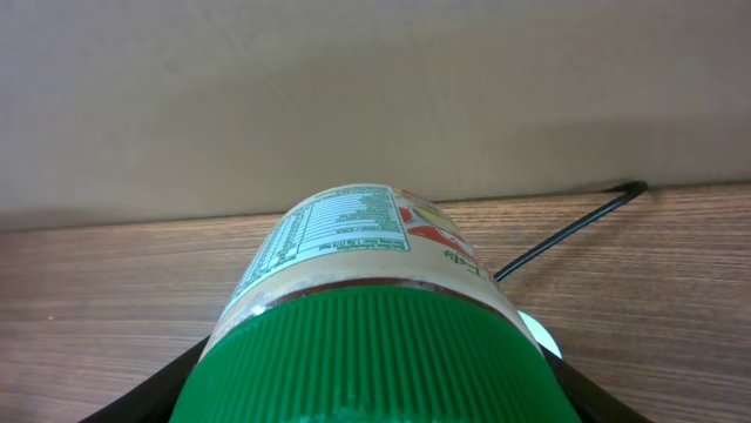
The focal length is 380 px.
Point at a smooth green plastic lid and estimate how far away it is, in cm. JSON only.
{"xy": [364, 353], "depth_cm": 5.7}
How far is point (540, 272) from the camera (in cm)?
23.7
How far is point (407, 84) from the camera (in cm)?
18.5
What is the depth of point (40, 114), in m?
0.261
